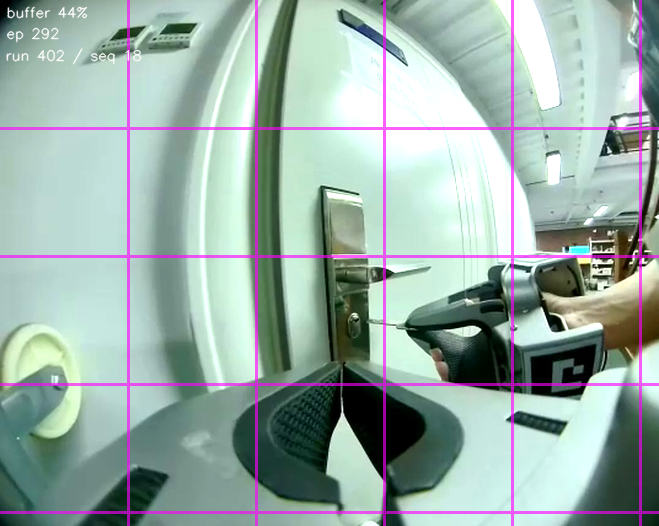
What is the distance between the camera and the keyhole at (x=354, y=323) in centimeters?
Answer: Depth: 25.8 centimetres.
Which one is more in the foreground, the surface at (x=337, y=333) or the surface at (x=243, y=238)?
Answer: Looks like the surface at (x=243, y=238).
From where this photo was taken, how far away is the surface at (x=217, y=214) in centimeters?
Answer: Around 19.6 centimetres.
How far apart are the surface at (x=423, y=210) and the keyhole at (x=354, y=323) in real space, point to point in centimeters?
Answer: Roughly 29.9 centimetres.
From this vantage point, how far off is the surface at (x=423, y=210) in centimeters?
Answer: That's 38.3 centimetres.
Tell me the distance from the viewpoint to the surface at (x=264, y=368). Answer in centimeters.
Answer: 20.9 centimetres.
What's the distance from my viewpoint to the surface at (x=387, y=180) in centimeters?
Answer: Depth: 32.6 centimetres.
